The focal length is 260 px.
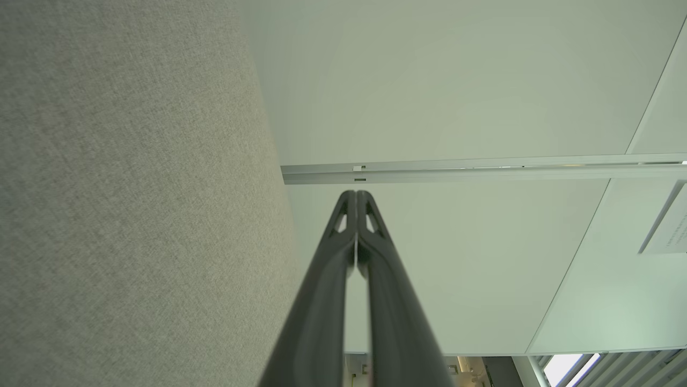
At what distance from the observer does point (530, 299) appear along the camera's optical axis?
3.145 feet

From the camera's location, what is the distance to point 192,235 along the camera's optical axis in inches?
8.15

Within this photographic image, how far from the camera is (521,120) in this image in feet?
2.12

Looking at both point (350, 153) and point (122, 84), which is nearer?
point (122, 84)

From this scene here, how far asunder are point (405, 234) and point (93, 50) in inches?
33.46

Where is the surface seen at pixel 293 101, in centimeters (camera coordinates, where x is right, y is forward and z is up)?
(-12.8, 67.6, 21.8)

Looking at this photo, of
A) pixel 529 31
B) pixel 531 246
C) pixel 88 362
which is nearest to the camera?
pixel 88 362

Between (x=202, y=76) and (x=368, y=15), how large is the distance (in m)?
0.48

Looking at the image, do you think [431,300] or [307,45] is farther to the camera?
[431,300]

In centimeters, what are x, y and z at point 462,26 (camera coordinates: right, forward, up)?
(26.3, 55.8, 34.6)

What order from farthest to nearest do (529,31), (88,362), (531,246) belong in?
(531,246)
(529,31)
(88,362)

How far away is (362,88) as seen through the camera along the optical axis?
25.42 inches

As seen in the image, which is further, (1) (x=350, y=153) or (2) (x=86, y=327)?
(1) (x=350, y=153)

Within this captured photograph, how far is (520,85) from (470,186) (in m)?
0.29

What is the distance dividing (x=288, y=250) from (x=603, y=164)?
0.87m

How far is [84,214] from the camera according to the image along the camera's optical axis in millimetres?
129

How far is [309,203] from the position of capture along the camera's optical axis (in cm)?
85.2

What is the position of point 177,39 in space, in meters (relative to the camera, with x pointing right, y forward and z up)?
(-0.128, 0.195, 0.112)

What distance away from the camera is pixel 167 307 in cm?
18.0

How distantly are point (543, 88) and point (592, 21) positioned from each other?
15.8cm

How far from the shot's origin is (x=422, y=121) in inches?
26.55

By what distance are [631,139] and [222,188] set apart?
97.0cm

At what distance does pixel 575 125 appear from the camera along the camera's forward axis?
64.0 centimetres
